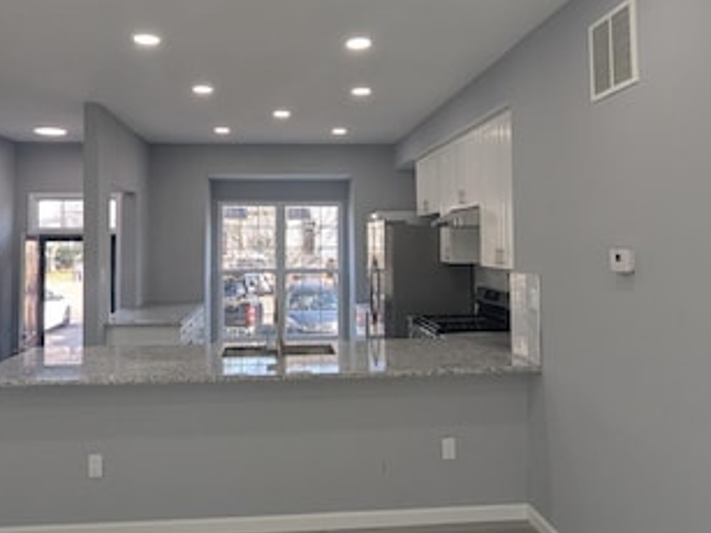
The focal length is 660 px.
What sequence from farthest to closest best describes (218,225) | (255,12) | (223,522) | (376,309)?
1. (218,225)
2. (376,309)
3. (223,522)
4. (255,12)

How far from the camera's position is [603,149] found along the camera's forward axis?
275 cm

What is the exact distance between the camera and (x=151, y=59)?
3.73 m

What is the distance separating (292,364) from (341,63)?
1.82m

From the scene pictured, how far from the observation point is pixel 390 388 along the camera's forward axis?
362cm

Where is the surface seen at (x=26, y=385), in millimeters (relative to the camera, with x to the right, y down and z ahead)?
(-1628, 581, 3215)

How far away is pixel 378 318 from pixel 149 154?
307 centimetres

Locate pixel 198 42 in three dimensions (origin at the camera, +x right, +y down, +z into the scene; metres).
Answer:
(-0.86, -1.22, 3.43)

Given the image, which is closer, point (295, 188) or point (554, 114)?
point (554, 114)

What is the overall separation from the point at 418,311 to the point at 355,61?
2498 millimetres

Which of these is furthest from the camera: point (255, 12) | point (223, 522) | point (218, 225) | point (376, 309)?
point (218, 225)

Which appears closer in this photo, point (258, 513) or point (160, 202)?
point (258, 513)

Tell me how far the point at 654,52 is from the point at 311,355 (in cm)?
256

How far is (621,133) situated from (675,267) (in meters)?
0.59

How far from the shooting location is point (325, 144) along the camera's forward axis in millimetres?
7210

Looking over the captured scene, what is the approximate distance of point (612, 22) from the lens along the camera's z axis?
260 cm

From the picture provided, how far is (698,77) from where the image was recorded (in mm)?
2134

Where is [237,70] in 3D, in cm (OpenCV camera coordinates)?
(-75, -124, 401)

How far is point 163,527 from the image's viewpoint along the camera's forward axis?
3480mm

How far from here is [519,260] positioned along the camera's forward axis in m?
3.70

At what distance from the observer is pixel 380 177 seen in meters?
7.34

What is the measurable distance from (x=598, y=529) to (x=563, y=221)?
1340mm
